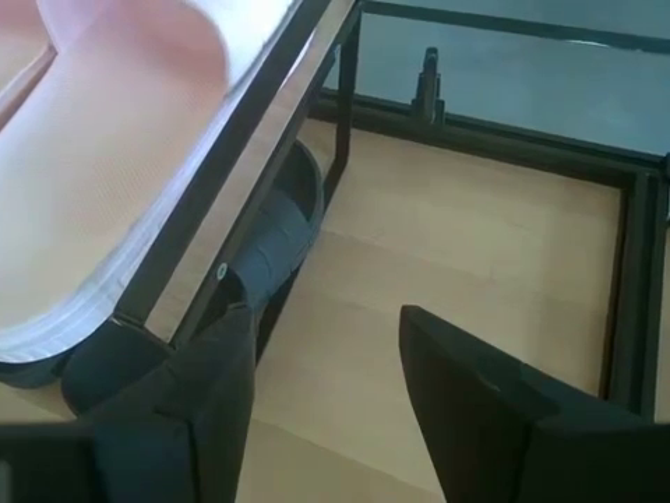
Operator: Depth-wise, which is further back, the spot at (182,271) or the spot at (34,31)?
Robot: the spot at (34,31)
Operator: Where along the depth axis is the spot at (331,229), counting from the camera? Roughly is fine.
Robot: 34 centimetres
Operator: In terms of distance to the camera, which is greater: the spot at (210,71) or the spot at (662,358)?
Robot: the spot at (662,358)
